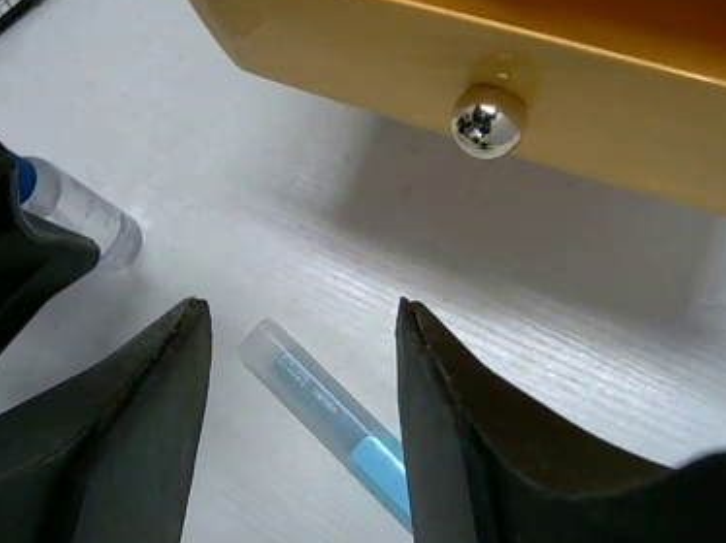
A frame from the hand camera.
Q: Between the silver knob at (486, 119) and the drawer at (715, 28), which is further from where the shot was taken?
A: The drawer
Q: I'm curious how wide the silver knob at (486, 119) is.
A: Approximately 22 millimetres
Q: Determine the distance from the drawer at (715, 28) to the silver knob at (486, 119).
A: Approximately 103 millimetres
